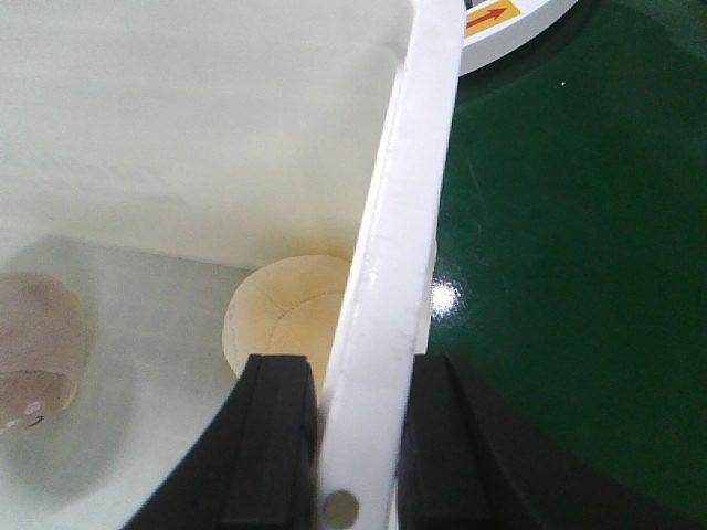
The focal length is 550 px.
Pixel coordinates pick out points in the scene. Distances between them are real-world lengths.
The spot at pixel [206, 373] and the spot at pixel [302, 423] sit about 26.9 centimetres from each other.
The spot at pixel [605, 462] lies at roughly 33.3 centimetres from the camera.
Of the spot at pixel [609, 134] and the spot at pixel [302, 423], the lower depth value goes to the spot at pixel [302, 423].
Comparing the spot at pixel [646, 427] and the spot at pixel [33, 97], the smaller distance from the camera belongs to the spot at pixel [33, 97].
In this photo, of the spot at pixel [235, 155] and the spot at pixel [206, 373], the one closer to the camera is the spot at pixel [235, 155].
